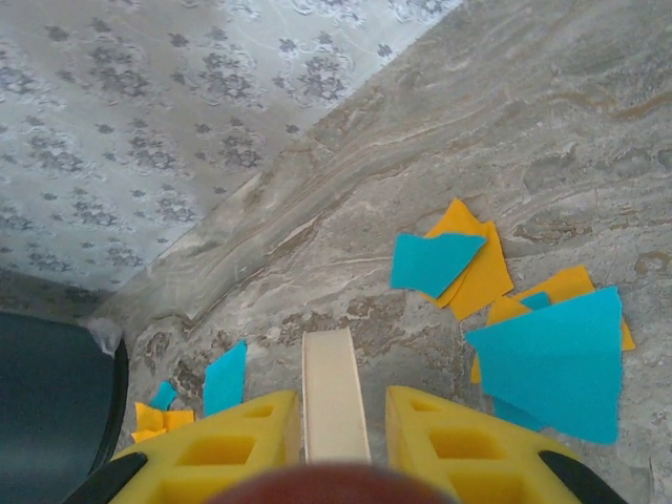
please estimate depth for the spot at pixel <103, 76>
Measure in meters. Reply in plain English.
The spot at pixel <103, 76> is at a depth of 0.340 meters.
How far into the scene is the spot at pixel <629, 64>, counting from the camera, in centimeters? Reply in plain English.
In this image, the depth of the spot at pixel <629, 64> is roughly 23.8 centimeters.
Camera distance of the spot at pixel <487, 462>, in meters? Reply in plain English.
The spot at pixel <487, 462> lies at roughly 0.061 meters from the camera.
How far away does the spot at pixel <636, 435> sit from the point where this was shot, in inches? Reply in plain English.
The range from the camera to the spot at pixel <636, 435> is 7.1 inches.
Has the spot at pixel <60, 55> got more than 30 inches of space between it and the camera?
no
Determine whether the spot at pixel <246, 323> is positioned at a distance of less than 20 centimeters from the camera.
no
